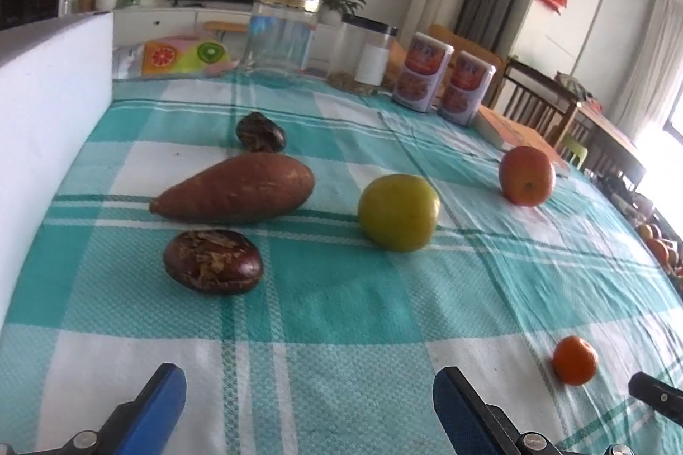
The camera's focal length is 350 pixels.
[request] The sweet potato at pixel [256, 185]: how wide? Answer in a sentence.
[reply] Width-wise, the sweet potato at pixel [256, 185] comes in at 3.5 centimetres.
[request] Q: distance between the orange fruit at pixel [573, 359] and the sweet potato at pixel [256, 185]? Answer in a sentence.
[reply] The distance of the orange fruit at pixel [573, 359] from the sweet potato at pixel [256, 185] is about 21.1 centimetres.
